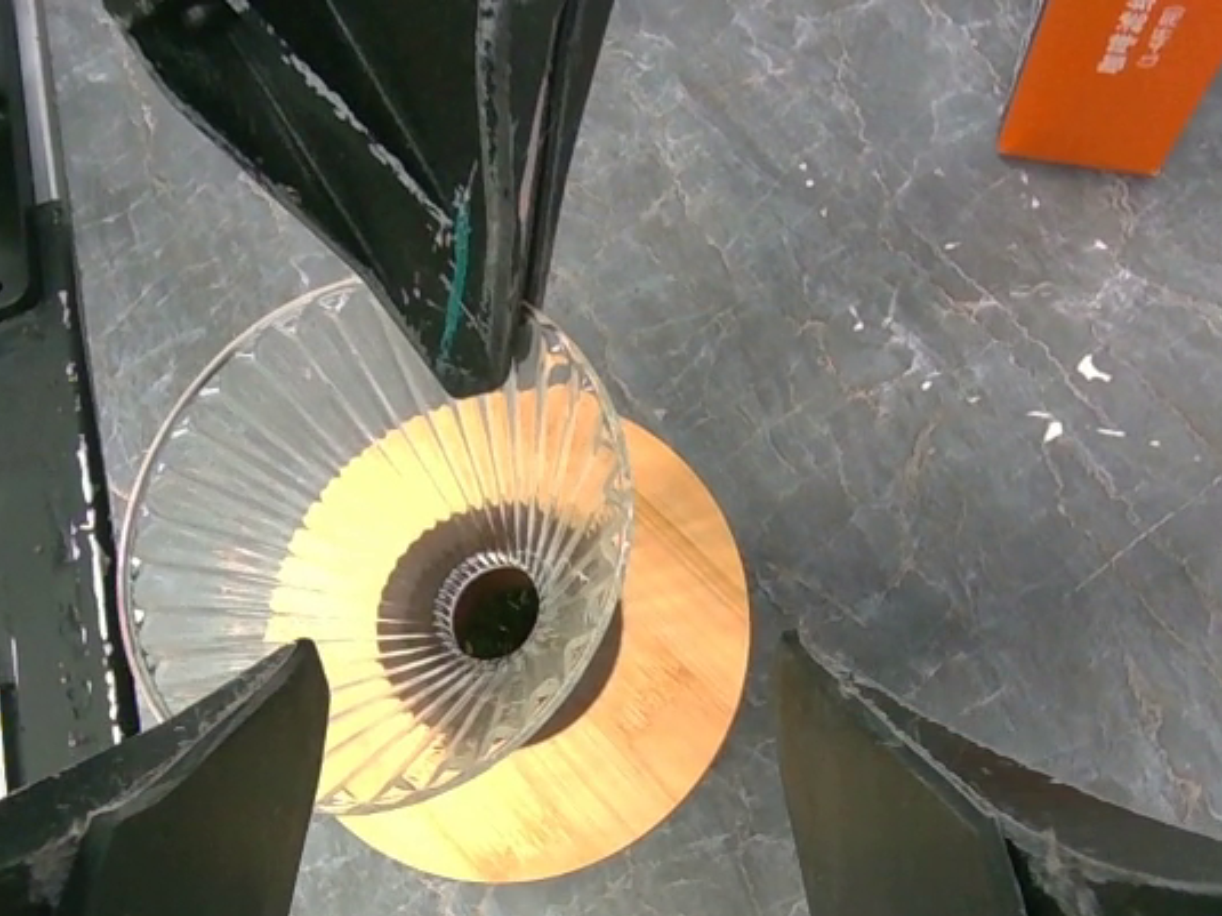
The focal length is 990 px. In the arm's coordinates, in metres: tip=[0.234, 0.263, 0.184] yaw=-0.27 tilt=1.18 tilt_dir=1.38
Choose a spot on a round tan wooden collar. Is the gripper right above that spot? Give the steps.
Round tan wooden collar: pixel (585, 789)
Where the gripper would land: (614, 725)
Gap right in the picture ≈ -0.006 m
Gap up in the picture ≈ -0.014 m
Picture right, in the arm's axes = (cos(yaw), sin(yaw)) = (cos(-0.27), sin(-0.27)) = (0.964, -0.267)
Picture up, in the arm's axes = (-sin(yaw), cos(yaw)) = (0.267, 0.964)
Move = gap right · picture right + gap up · picture up = -0.006 · (0.964, -0.267) + (-0.014) · (0.267, 0.964) = (-0.010, -0.012) m
New position = tip + move = (0.234, 0.263) + (-0.010, -0.012) = (0.224, 0.251) m
Distance to move = √((-0.010)² + (-0.012)²) = 0.016 m
Lined up (within 0.02 m)? 0.016 < 0.02, so yes
